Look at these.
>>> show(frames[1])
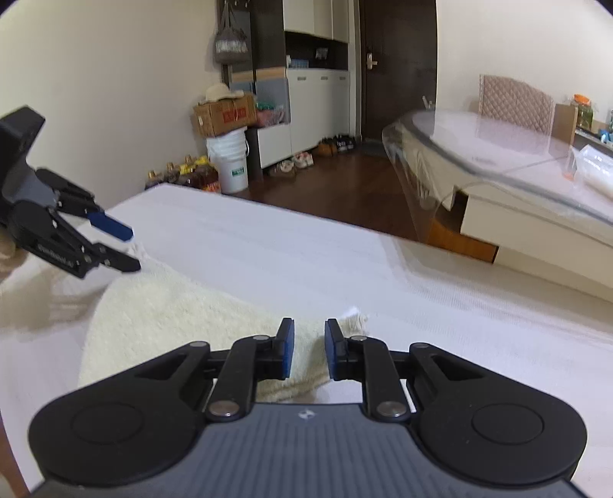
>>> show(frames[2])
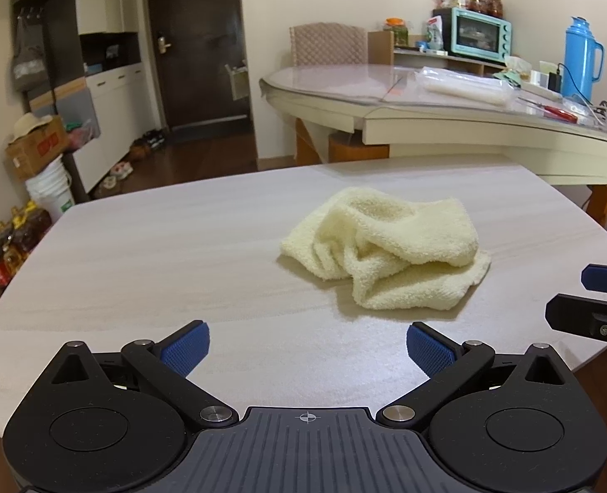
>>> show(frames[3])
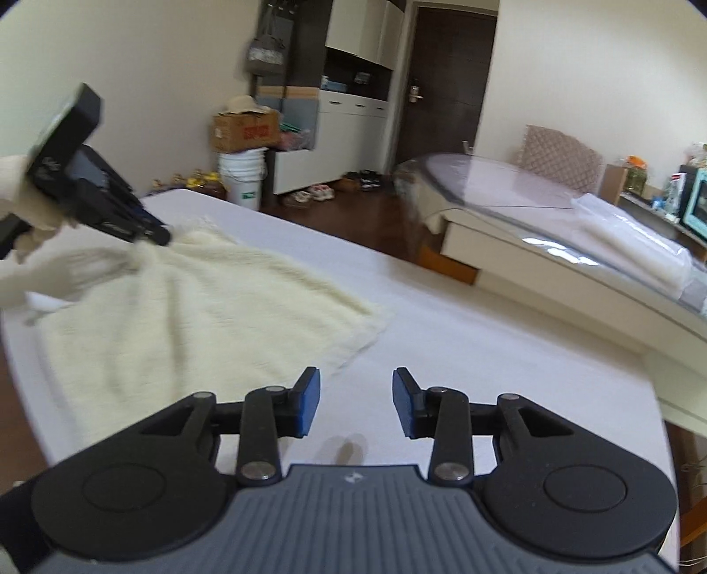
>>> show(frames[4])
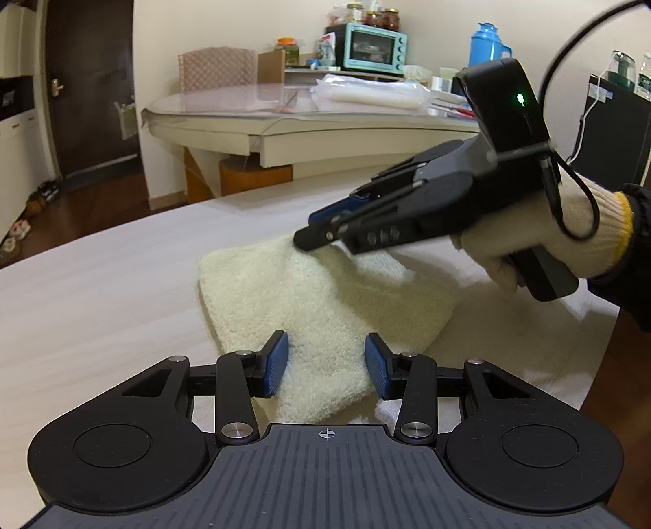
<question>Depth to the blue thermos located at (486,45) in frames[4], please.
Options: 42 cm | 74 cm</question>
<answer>74 cm</answer>
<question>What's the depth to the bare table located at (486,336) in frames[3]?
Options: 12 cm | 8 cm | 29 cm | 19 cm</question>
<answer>29 cm</answer>
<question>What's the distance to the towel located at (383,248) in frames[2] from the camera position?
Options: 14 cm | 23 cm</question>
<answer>23 cm</answer>
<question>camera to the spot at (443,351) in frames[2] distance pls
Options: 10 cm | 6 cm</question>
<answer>10 cm</answer>
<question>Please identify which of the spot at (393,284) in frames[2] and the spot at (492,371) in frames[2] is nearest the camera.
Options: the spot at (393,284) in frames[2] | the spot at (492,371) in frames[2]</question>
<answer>the spot at (492,371) in frames[2]</answer>
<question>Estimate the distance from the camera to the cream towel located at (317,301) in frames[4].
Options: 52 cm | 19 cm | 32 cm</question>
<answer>19 cm</answer>
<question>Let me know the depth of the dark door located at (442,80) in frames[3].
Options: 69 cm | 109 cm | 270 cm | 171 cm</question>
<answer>270 cm</answer>
